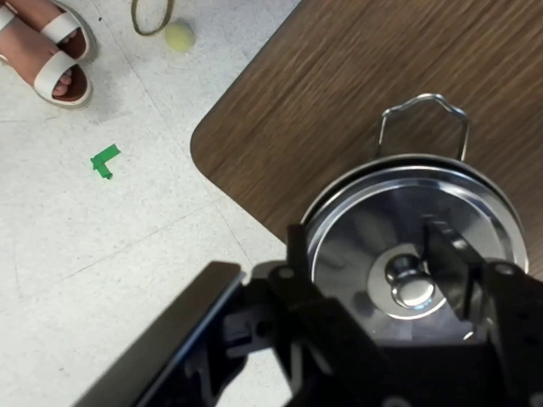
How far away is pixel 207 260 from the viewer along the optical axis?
96.8 cm

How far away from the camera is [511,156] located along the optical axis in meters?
0.181

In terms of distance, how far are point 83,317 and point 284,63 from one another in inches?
40.97

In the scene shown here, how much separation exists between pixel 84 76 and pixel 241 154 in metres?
0.724

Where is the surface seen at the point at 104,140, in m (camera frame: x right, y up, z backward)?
(-0.356, 0.135, -0.920)

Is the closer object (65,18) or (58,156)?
(65,18)

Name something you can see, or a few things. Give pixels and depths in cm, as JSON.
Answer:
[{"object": "shiny round lid", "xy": [385, 231], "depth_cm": 16.5}]

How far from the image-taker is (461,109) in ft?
0.583

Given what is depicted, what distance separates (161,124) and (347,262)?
31.22 inches

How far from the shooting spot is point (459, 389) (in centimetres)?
7.9

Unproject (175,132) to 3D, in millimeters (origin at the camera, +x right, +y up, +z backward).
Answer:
(-202, 150, -893)

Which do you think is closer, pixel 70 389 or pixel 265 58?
pixel 265 58

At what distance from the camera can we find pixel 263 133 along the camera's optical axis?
0.194 m

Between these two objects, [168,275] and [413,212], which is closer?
[413,212]

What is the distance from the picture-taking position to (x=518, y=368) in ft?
0.244

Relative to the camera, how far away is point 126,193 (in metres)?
0.945

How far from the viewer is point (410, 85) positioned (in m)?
0.178

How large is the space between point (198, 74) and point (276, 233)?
722mm
